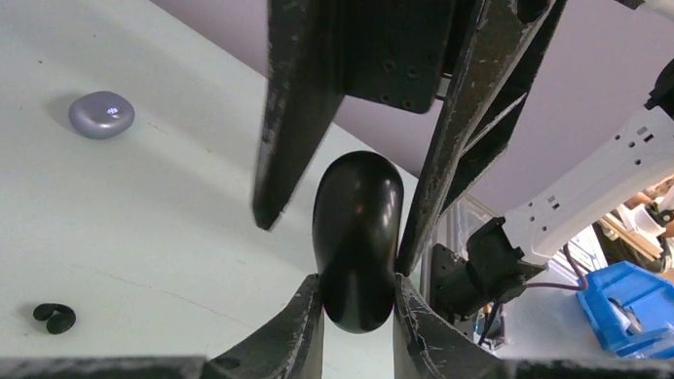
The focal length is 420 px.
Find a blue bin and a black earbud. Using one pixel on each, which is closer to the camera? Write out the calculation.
Blue bin: at (623, 284), depth ≈ 85.8 cm
Black earbud: at (56, 314), depth ≈ 30.8 cm
Compare the depths: 30.8 < 85.8
Closer to the camera: black earbud
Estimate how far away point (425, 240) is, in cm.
12.9
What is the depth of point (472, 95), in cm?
11.7
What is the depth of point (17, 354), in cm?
28.9
